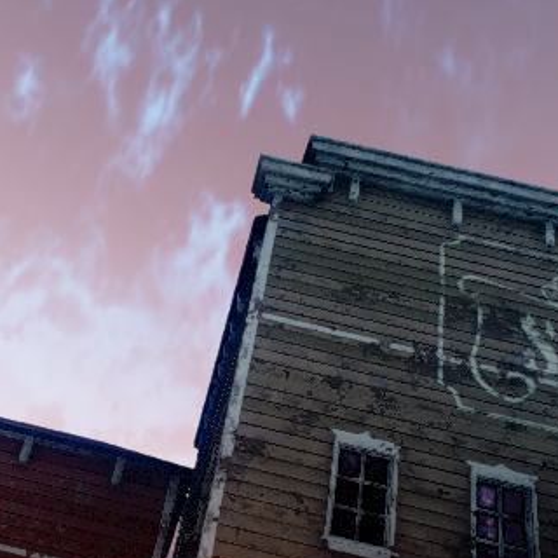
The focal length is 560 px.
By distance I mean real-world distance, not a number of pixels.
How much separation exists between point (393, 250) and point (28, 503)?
790 centimetres

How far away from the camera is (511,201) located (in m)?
11.5

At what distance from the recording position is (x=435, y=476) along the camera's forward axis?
8.01m

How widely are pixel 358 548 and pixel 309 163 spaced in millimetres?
7095

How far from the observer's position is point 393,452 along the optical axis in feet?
26.4

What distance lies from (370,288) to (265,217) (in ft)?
7.39

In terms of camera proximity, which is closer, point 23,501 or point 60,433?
point 23,501

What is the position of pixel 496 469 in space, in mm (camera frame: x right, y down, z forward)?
(3100, 2800, 8265)

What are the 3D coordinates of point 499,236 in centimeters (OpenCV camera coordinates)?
(388, -64, 1117)

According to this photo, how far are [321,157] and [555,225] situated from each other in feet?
14.7

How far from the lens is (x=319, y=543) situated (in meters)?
7.04

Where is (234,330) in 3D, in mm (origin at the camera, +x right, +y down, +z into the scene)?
(-1046, 1207, 12729)

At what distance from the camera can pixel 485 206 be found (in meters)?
11.4

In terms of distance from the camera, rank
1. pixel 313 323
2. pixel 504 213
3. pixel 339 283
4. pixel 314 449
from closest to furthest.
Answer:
1. pixel 314 449
2. pixel 313 323
3. pixel 339 283
4. pixel 504 213

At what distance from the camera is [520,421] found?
8.88 meters

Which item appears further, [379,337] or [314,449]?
[379,337]

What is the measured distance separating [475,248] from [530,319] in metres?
1.59

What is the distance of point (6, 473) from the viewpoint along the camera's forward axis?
9.19m

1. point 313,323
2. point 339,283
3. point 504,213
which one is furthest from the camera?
point 504,213

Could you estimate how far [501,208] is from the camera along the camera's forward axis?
37.5 ft

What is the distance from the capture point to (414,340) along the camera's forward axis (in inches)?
368

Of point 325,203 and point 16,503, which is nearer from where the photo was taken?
point 16,503

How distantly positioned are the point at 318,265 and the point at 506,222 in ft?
12.7
